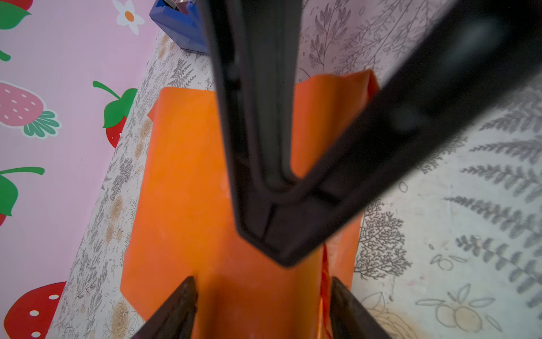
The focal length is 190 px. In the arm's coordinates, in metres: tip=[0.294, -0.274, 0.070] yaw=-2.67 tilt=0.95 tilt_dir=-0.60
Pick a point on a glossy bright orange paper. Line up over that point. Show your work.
Glossy bright orange paper: at (258, 299)
Where the gripper would land: (261, 287)
Offset right in the image ≈ 0.010 m
Offset up in the image ≈ -0.001 m
Image right, in the arm's axes = (cos(yaw), sin(yaw)) = (cos(-2.67), sin(-2.67)) = (-0.891, -0.454)
Image up, in the arm's axes = (-sin(yaw), cos(yaw)) = (0.454, -0.891)
Move = offset right × image right + offset up × image up = 0.010 × (-0.891, -0.454) + (-0.001) × (0.454, -0.891) = (-0.009, -0.004) m
Target = tip + move = (0.294, -0.274) + (-0.009, -0.004) = (0.285, -0.278) m
Distance to move = √((-0.009)² + (-0.004)²) = 0.010 m
Lined up before moving (within 0.02 m)? 0.010 < 0.02, so yes
